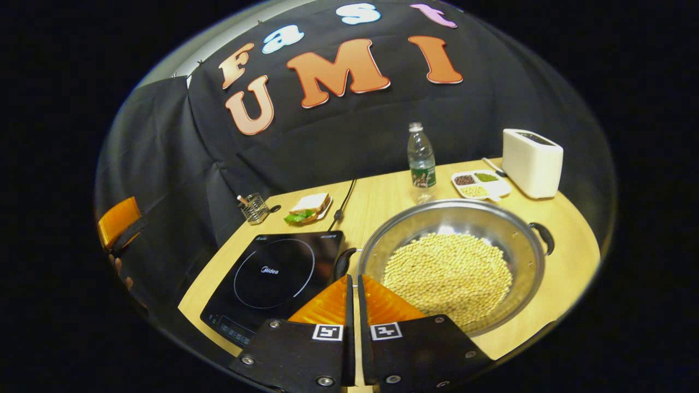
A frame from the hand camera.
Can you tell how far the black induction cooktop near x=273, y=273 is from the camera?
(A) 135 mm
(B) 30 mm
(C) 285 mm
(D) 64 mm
(C) 285 mm
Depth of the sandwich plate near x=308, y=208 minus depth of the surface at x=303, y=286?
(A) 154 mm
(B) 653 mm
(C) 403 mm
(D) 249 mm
(D) 249 mm
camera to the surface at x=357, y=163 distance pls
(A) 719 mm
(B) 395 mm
(A) 719 mm
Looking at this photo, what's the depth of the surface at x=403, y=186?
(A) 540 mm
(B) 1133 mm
(A) 540 mm
